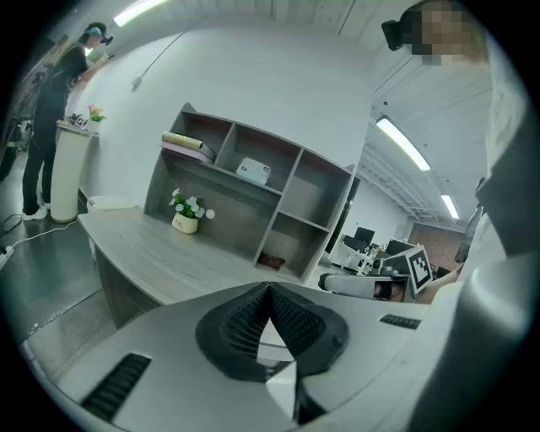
What's the camera's distance to pixel (267, 126)?
Answer: approximately 59 centimetres
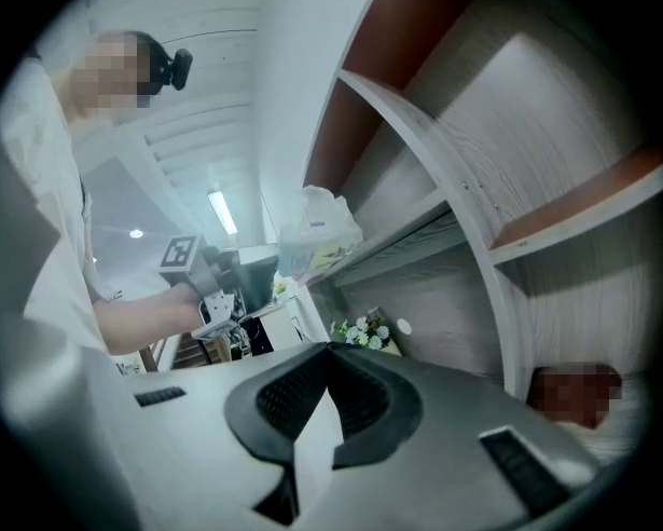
What's the camera's distance to pixel (374, 146)?
Answer: approximately 30 centimetres
